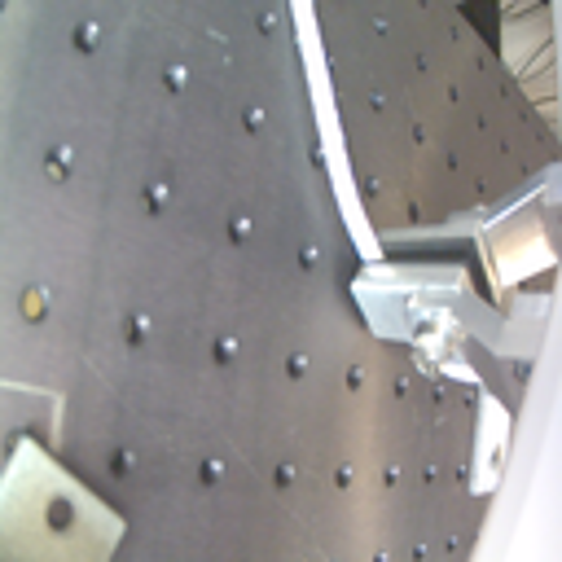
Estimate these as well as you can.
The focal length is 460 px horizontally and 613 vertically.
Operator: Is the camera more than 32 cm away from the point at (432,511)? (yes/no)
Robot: no
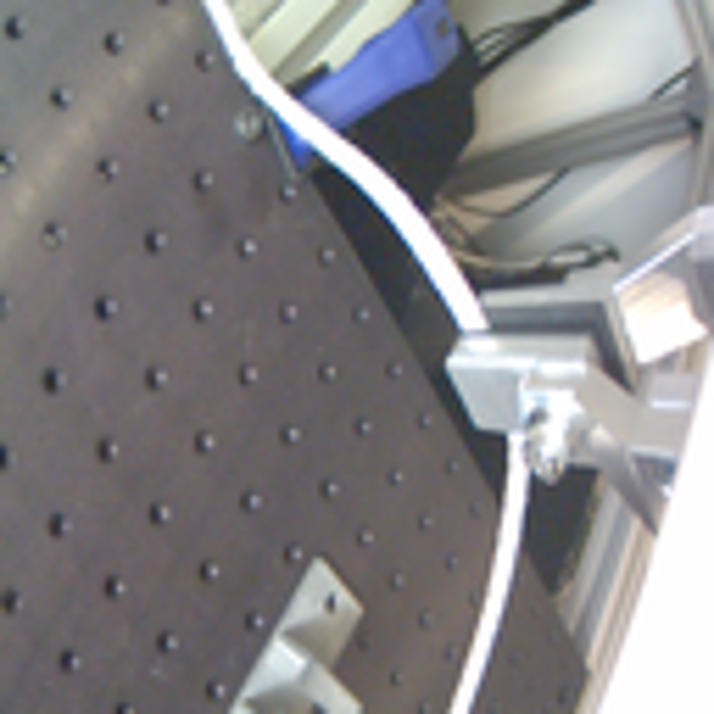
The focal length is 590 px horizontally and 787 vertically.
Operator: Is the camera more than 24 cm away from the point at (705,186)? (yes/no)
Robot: yes
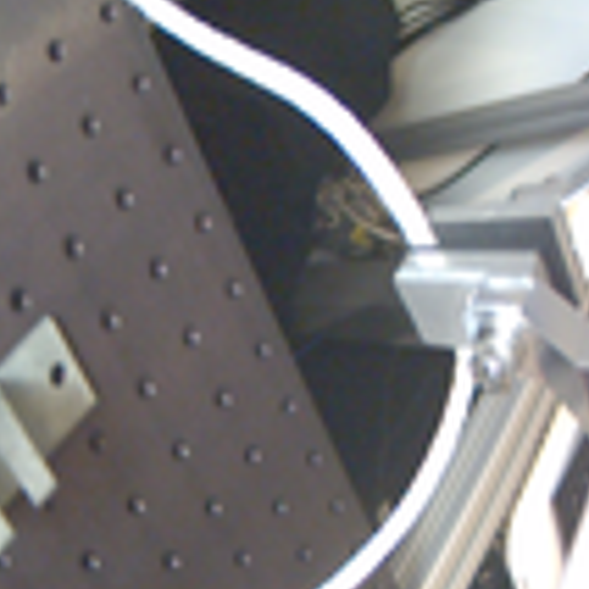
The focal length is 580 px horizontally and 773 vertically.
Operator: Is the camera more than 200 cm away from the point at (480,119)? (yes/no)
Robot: no
